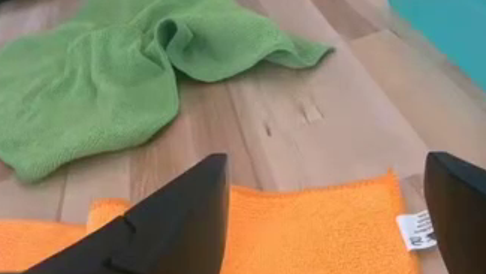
how far forward must the claw go to be level with the green towel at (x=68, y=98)
Answer in millimetres. Roughly is fine. Say it as you would aloud. Two hundred eighty-four millimetres
What planar nudge makes the fingers point straight at the small white care tag (millimetres)? Roughly is fine. Say it as you would aloud. Right: fifty-four millimetres, down: eighty-nine millimetres
Ignoring left-right and up-down, how far ahead of the fingers along the approach axis is the small white care tag (millimetres)? Roughly is fine. Say it as you would aloud. One hundred two millimetres
